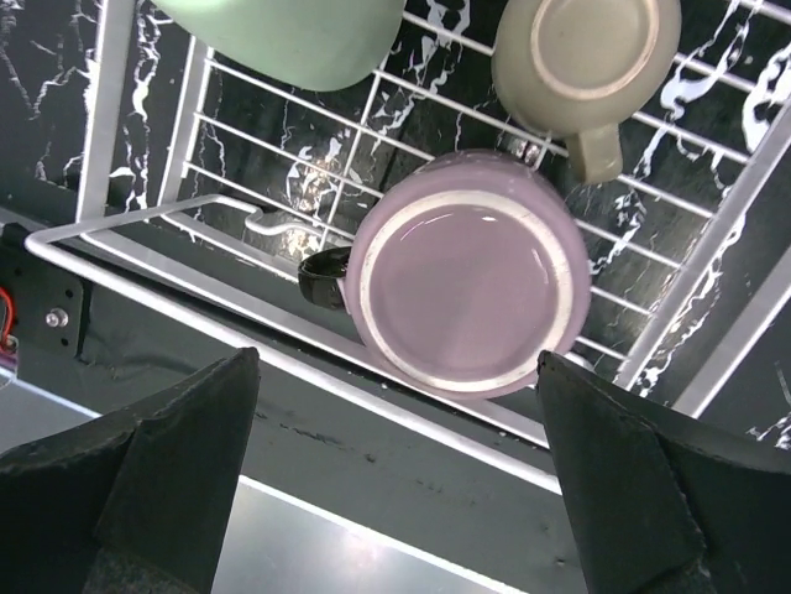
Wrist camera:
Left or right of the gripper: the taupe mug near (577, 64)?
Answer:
right
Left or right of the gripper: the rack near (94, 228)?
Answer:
left
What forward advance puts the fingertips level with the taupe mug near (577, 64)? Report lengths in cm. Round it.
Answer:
roughly 8cm
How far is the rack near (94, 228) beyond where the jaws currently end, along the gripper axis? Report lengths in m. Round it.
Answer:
roughly 0.07m
